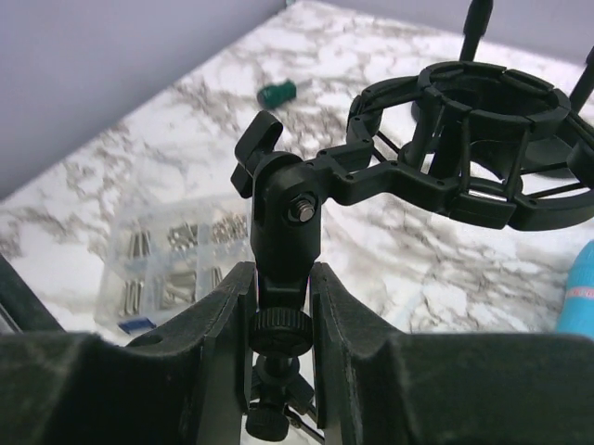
> Estimate how far from the lens the spot at [277, 165] is. (in cm) Just the number.
10.6
> Checking: how far is the spot at [122, 208] from the spot at [293, 319]? (in cm) Just the number.
41.3
> the depth at the spot at [398, 125]? (in cm) Just the number.
49.7
